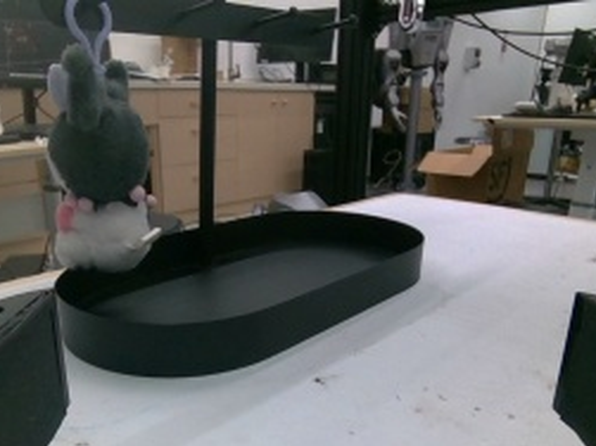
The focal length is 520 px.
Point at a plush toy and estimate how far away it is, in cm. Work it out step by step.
Position in the image: (100, 150)
Opposite edges: (94, 63), (108, 269)
Span in the image = sqrt((108 - 94)^2 + (269 - 63)^2) = 206 px
Real span ≈ 12.0 cm
Depth = focal length * real span / span in the image = 520 * 12.0 / 206 = 30.3 cm
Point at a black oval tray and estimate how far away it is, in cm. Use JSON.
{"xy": [236, 290], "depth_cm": 37.6}
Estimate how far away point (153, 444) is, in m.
0.211
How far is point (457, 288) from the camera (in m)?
0.389
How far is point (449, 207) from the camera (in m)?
0.666
